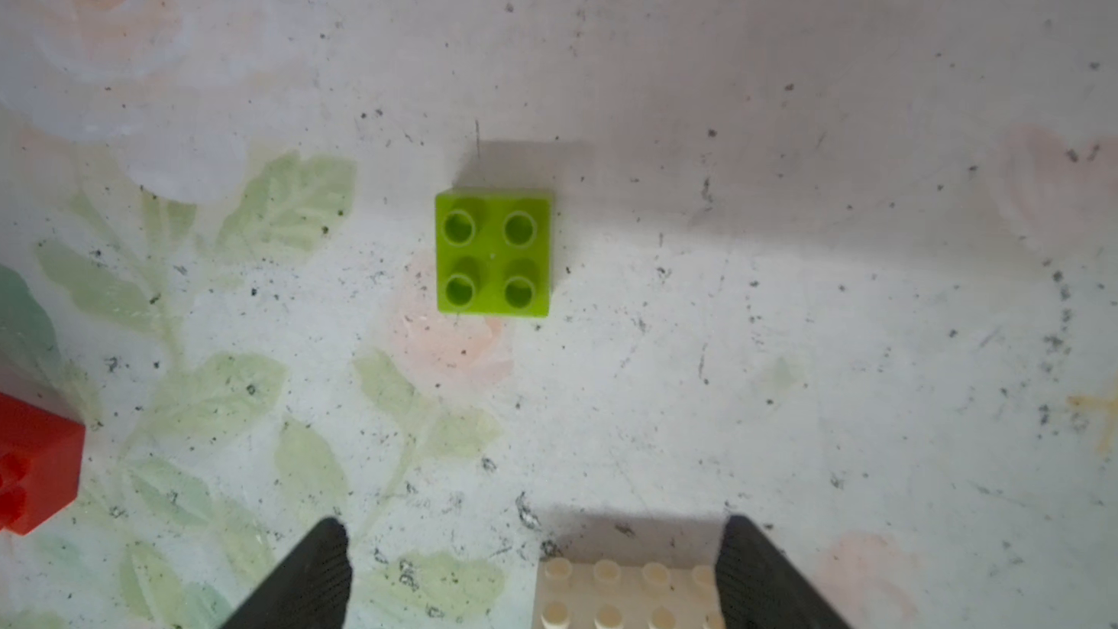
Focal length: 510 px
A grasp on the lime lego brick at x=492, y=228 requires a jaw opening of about 0.031 m.
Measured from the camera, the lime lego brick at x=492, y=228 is 0.138 m away.
